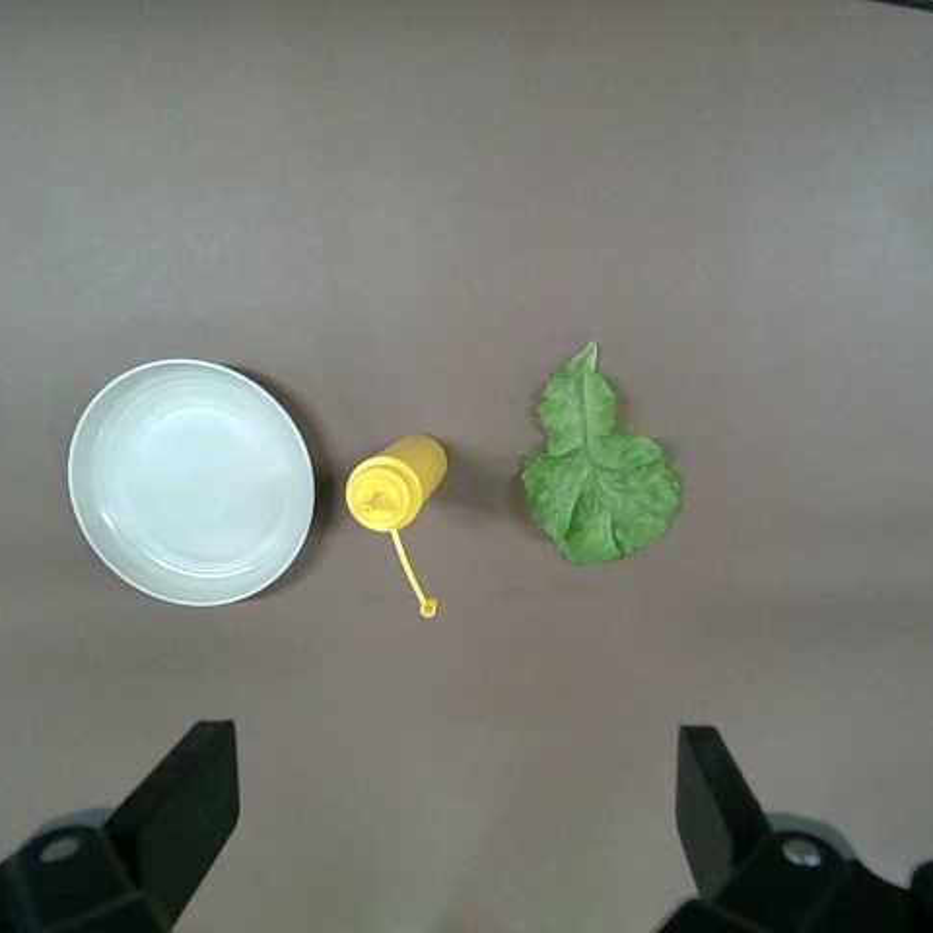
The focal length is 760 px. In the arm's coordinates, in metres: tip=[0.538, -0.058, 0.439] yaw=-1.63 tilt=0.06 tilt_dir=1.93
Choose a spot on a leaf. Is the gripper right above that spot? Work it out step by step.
Leaf: at (607, 486)
Going straight down, the gripper lands at: (525, 470)
Gap right in the image ≈ 0.063 m
Gap up in the image ≈ -0.013 m
Image right, in the arm's axes = (cos(yaw), sin(yaw)) = (cos(-1.63), sin(-1.63)) = (-0.059, -0.998)
Image up, in the arm's axes = (-sin(yaw), cos(yaw)) = (0.998, -0.059)
Move = gap right * image right + gap up * image up = 0.063 * (-0.059, -0.998) + (-0.013) * (0.998, -0.059) = (-0.017, -0.062) m
New position = tip + move = (0.538, -0.058) + (-0.017, -0.062) = (0.521, -0.120) m
Length of the move = sqrt((-0.017)^2 + (-0.062)^2) = 0.064 m
Lined up (within 0.02 m)? 0.064 >= 0.02, so no
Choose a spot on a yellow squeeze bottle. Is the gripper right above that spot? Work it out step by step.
Yellow squeeze bottle: at (389, 484)
Going straight down, the gripper lands at: (525, 470)
Gap right in the image ≈ -0.077 m
Gap up in the image ≈ 0.010 m
Image right, in the arm's axes = (cos(yaw), sin(yaw)) = (cos(-1.63), sin(-1.63)) = (-0.059, -0.998)
Image up, in the arm's axes = (-sin(yaw), cos(yaw)) = (0.998, -0.059)
Move = gap right * image right + gap up * image up = -0.077 * (-0.059, -0.998) + 0.010 * (0.998, -0.059) = (0.015, 0.076) m
New position = tip + move = (0.538, -0.058) + (0.015, 0.076) = (0.553, 0.018) m
Length of the move = sqrt(0.015^2 + 0.076^2) = 0.077 m
Lined up (within 0.02 m)? 0.077 >= 0.02, so no
